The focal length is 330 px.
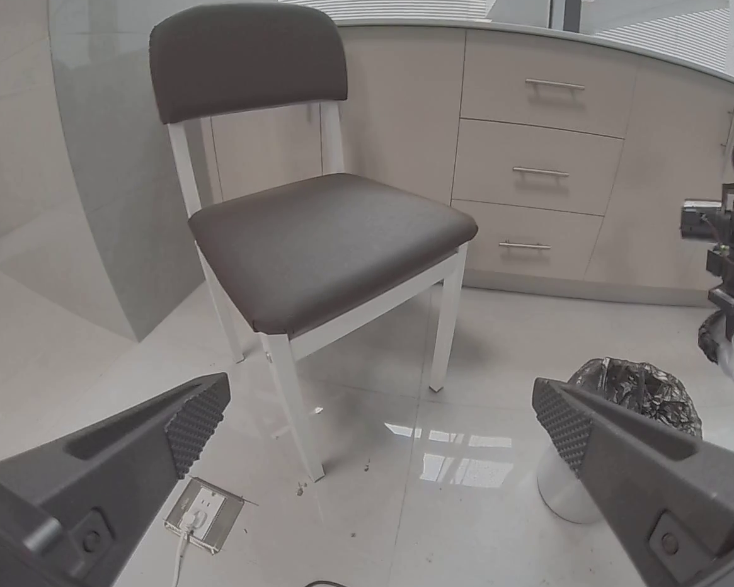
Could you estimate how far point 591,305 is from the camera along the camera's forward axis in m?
0.992

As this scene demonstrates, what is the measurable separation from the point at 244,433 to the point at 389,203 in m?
0.572

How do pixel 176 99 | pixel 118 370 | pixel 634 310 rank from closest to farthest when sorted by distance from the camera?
1. pixel 176 99
2. pixel 118 370
3. pixel 634 310

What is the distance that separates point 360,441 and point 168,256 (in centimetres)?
74.9

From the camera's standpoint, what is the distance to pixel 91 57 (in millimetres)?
454

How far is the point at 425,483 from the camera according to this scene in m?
0.605

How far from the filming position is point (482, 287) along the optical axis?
43.00 inches

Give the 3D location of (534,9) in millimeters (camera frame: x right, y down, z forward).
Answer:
(661, -1062, 859)

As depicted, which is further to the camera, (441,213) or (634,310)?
(634,310)

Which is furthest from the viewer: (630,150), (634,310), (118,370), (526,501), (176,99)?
(634,310)

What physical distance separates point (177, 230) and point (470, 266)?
3.016ft

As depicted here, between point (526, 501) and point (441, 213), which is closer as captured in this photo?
point (441, 213)

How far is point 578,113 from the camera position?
63.2cm

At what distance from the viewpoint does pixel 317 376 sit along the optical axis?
0.814 meters

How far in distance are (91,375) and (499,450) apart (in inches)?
40.22

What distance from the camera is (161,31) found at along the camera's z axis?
0.357m

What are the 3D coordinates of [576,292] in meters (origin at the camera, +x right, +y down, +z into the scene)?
(0.714, 0.022, 1.006)

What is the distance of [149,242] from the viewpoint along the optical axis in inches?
31.99

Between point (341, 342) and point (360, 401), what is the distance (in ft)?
0.638

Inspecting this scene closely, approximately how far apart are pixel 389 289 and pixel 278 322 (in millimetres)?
148

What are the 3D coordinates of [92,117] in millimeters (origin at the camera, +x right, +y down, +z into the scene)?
(-624, -358, 525)

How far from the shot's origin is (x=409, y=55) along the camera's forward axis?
0.648 m
